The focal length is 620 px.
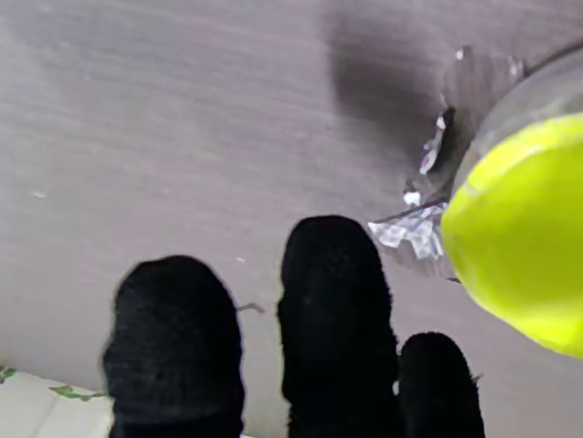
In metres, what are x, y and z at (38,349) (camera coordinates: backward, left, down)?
(-0.487, 0.170, 0.094)

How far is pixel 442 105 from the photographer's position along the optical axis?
0.372 ft

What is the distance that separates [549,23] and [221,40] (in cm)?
6.2

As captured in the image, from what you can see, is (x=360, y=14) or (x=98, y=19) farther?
(x=98, y=19)

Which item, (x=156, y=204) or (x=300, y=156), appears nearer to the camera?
(x=300, y=156)

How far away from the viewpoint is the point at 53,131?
18.5 cm

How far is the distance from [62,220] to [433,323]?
0.13m

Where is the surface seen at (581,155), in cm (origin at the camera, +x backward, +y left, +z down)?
(-8.2, -4.1, -1.0)

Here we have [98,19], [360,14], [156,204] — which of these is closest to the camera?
[360,14]

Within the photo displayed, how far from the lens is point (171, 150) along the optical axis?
169mm

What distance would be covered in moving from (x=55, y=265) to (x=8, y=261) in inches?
1.21

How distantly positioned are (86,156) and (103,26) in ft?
0.20

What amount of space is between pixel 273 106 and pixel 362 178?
2.5 cm

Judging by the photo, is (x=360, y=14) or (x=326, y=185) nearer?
(x=360, y=14)

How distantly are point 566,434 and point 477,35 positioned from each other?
0.692ft

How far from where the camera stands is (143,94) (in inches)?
6.00

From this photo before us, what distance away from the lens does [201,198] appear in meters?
0.18

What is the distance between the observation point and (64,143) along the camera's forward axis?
0.19 meters

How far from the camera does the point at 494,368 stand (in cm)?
20.8

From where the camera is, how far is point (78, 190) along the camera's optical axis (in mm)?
213

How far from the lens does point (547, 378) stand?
0.20 metres

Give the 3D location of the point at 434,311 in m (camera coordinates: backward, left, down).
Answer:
(-0.187, -0.044, 0.028)

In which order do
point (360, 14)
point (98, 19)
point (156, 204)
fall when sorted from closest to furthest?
point (360, 14) < point (98, 19) < point (156, 204)
